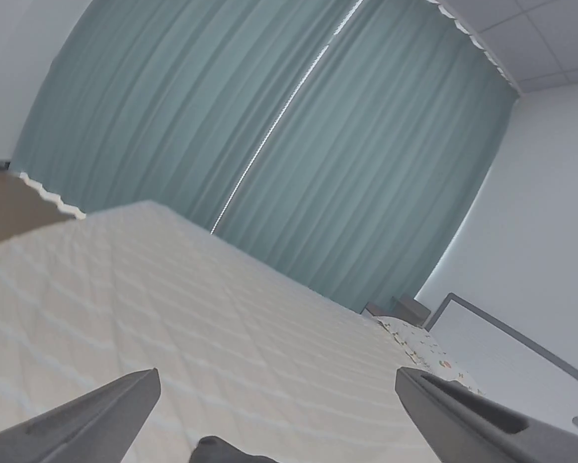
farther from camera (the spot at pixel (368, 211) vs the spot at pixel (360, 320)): the spot at pixel (368, 211)
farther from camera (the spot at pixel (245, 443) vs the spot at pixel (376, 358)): the spot at pixel (376, 358)
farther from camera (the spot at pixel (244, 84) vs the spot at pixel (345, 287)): the spot at pixel (345, 287)
